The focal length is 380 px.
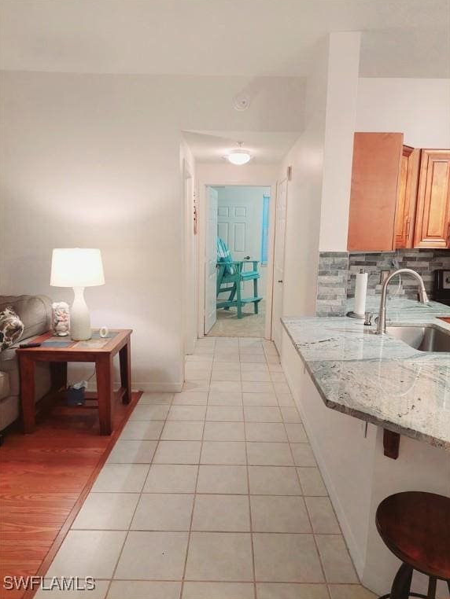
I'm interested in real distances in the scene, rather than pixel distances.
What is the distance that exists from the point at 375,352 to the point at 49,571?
65.4 inches

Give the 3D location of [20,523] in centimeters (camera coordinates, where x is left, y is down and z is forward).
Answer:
(95, 105, 177)

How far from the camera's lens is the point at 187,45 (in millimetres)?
2438

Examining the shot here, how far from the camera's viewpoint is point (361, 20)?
2081 mm

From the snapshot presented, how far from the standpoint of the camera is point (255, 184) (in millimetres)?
4532

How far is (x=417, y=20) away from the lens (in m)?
2.08

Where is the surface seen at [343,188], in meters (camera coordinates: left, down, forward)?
(-0.71, -0.67, 2.29)

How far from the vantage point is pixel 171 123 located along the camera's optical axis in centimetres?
293

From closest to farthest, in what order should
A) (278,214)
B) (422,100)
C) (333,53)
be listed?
(333,53)
(422,100)
(278,214)

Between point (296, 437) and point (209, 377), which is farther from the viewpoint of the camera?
point (209, 377)

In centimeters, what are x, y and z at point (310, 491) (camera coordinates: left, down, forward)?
(-46, 103, 204)

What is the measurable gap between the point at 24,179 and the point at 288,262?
2352 millimetres

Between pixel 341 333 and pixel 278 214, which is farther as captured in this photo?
pixel 278 214

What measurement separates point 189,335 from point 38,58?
274cm

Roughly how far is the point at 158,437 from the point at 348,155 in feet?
7.12

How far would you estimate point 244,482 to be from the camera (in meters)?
2.10

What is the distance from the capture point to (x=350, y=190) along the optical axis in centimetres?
232

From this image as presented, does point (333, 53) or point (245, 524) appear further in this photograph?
point (333, 53)

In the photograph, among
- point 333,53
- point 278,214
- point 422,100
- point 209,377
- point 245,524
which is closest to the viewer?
point 245,524

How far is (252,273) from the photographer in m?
6.45

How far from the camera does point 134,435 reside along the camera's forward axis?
2.57m

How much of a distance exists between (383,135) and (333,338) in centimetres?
132

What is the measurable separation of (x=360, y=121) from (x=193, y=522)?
9.14 ft
